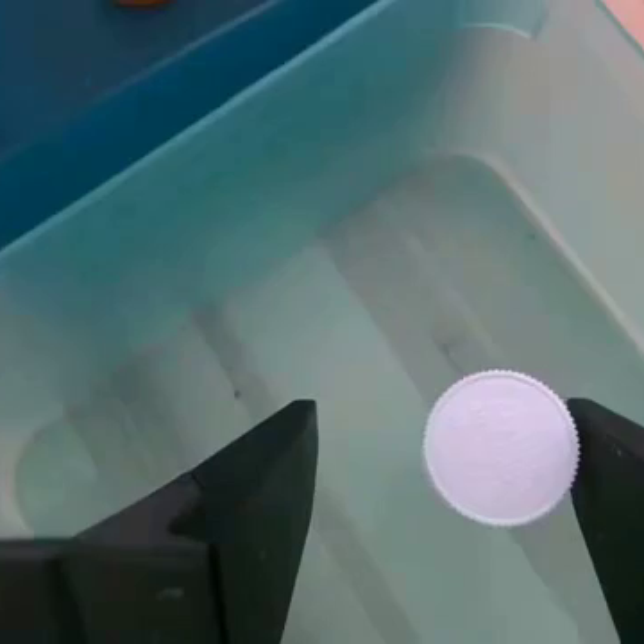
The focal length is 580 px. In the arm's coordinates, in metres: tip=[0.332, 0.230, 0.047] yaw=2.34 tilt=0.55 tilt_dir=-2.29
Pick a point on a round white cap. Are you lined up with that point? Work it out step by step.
Round white cap: at (503, 444)
Going straight down, the gripper lands at: (437, 422)
Error right in the picture ≈ 0.011 m
Error up in the picture ≈ -0.003 m
Picture right, in the arm's axes = (cos(yaw), sin(yaw)) = (cos(2.34), sin(2.34)) = (-0.696, 0.718)
Picture up, in the arm's axes = (-sin(yaw), cos(yaw)) = (-0.718, -0.696)
Move = error right × picture right + error up × picture up = 0.011 × (-0.696, 0.718) + (-0.003) × (-0.718, -0.696) = (-0.006, 0.010) m
New position = tip + move = (0.332, 0.230) + (-0.006, 0.010) = (0.326, 0.240) m
Distance to move = √((-0.006)² + 0.010²) = 0.012 m
Lined up (within 0.02 m)? 0.012 < 0.02, so yes
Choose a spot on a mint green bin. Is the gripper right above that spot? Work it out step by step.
Mint green bin: at (458, 204)
Going straight down, the gripper lands at: (437, 422)
Error right in the picture ≈ 0.010 m
Error up in the picture ≈ 0.065 m
Picture right, in the arm's axes = (cos(yaw), sin(yaw)) = (cos(2.34), sin(2.34)) = (-0.696, 0.718)
Picture up, in the arm's axes = (-sin(yaw), cos(yaw)) = (-0.718, -0.696)
Move = error right × picture right + error up × picture up = 0.010 × (-0.696, 0.718) + 0.065 × (-0.718, -0.696) = (-0.054, -0.038) m
New position = tip + move = (0.332, 0.230) + (-0.054, -0.038) = (0.278, 0.192) m
Distance to move = √((-0.054)² + (-0.038)²) = 0.066 m
Lined up (within 0.02 m)? 0.066 ≥ 0.02, so no
